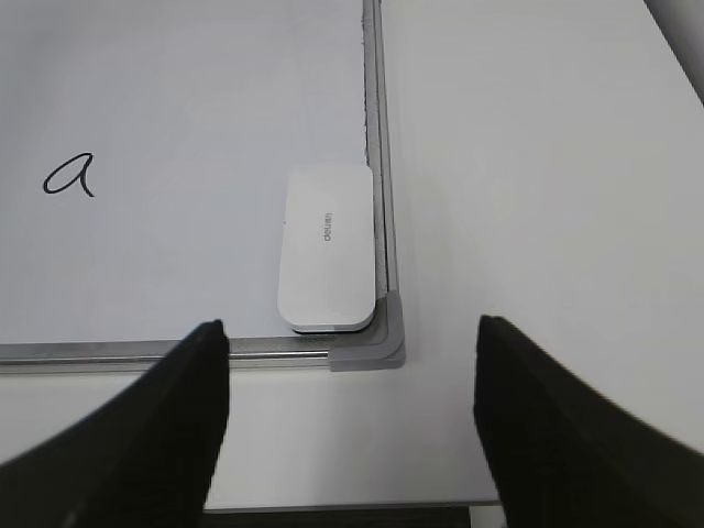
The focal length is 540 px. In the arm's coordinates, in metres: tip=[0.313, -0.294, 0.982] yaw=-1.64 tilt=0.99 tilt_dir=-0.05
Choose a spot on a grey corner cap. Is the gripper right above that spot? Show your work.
Grey corner cap: pixel (375, 349)
Where the gripper would land: (357, 492)
Offset right in the image ≈ 0.013 m
Offset up in the image ≈ 0.077 m
Image right, in the arm's axes = (cos(yaw), sin(yaw)) = (cos(-1.64), sin(-1.64)) = (-0.069, -0.998)
Image up, in the arm's axes = (-sin(yaw), cos(yaw)) = (0.998, -0.069)
Move = offset right × image right + offset up × image up = 0.013 × (-0.069, -0.998) + 0.077 × (0.998, -0.069) = (0.076, -0.018) m
Target = tip + move = (0.313, -0.294) + (0.076, -0.018) = (0.389, -0.312) m
Length of the move = √(0.076² + (-0.018)²) = 0.078 m
Lined up (within 0.02 m)? 0.078 ≥ 0.02, so no
